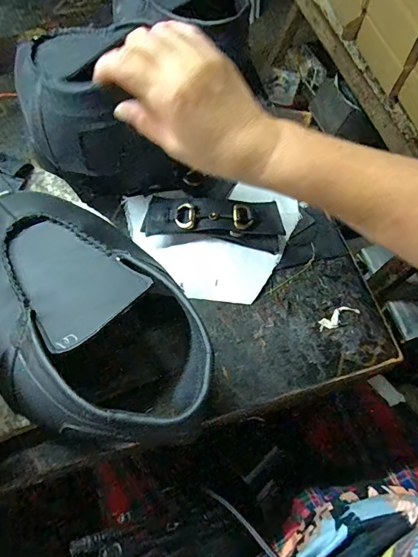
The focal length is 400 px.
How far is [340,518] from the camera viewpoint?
13.60 inches

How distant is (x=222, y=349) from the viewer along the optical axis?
0.36 m

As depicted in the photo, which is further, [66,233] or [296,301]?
[296,301]

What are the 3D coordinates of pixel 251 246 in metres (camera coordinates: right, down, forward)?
(0.042, -0.032, 0.391)

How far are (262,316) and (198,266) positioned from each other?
3.04 inches

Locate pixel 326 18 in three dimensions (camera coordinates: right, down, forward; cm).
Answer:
(33.6, -74.2, 114.4)

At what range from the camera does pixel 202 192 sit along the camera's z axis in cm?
41.4

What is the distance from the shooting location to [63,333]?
27.8 centimetres

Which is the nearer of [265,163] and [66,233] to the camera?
[265,163]

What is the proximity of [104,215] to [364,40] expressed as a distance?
3.009 ft

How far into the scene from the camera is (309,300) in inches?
14.90

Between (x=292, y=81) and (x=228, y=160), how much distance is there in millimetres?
1228

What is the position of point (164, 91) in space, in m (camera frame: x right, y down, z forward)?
(-0.029, -0.123, 0.263)

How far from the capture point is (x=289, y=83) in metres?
1.33

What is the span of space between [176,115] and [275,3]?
1942 mm

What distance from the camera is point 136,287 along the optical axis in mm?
295

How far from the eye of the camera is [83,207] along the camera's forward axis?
15.38 inches

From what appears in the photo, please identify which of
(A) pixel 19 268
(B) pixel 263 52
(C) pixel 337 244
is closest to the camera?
(A) pixel 19 268

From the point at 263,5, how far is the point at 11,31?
5.478ft

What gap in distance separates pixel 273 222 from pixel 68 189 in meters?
0.21

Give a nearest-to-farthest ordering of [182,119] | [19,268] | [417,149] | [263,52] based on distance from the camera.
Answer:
1. [182,119]
2. [19,268]
3. [417,149]
4. [263,52]

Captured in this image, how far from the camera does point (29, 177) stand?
0.41 metres

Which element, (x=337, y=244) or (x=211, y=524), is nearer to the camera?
(x=211, y=524)
